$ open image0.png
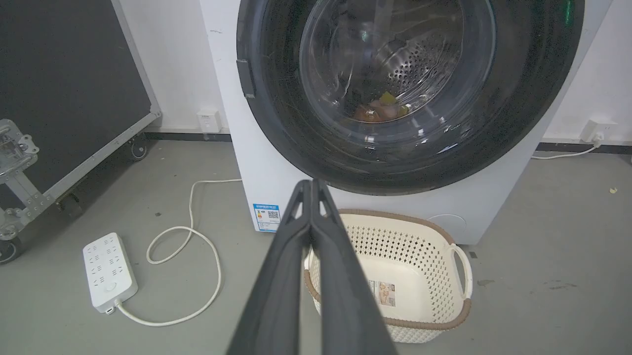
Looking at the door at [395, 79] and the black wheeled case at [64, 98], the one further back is the black wheeled case.
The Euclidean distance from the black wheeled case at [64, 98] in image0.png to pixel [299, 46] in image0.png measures 796 millimetres.
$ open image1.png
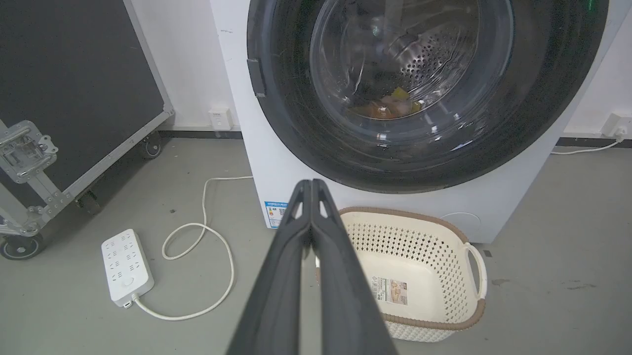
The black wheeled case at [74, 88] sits 703 millimetres from the camera.
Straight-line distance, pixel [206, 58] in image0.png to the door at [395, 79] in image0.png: 852 millimetres.
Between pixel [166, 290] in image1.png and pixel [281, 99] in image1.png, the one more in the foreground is pixel [281, 99] in image1.png.
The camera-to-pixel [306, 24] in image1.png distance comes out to 379 millimetres.
